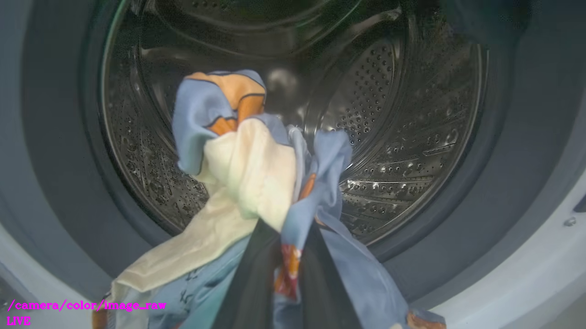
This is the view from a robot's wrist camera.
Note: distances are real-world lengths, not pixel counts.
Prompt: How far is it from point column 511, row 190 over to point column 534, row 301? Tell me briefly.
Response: Looks like 12.8 cm.

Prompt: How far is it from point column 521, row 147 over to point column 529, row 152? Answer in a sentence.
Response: My estimate is 0.6 cm.

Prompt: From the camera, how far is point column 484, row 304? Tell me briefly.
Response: 19.7 cm from the camera.

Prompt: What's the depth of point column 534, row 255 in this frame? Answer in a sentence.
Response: It's 16.8 cm away.

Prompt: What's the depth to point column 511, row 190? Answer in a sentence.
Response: Point column 511, row 190 sits about 14.8 cm away.

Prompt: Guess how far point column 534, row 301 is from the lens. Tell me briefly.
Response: Close to 18.6 cm.

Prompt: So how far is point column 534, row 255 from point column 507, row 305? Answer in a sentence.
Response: That's roughly 6.3 cm.

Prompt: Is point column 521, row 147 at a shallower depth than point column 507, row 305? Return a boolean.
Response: true

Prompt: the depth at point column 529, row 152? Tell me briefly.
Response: Roughly 13.3 cm.

